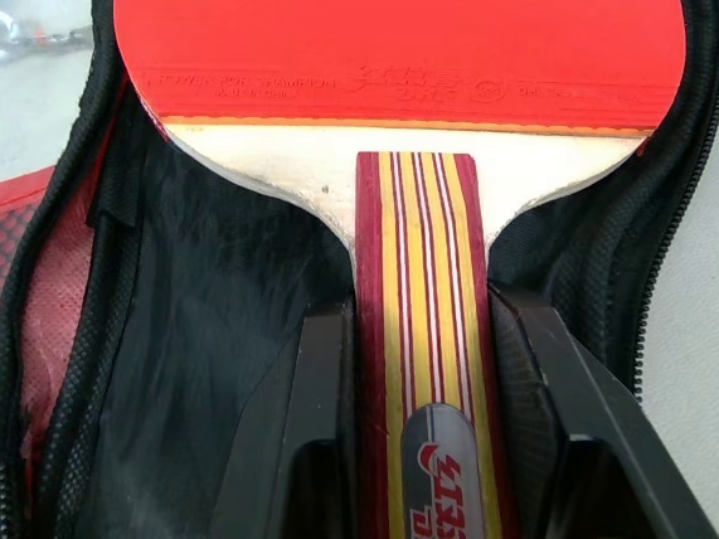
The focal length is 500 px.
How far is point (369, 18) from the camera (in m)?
0.114
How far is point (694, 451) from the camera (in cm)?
10.8
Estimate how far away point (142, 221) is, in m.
0.135
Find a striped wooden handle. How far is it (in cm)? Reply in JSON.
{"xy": [435, 484], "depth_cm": 7.3}
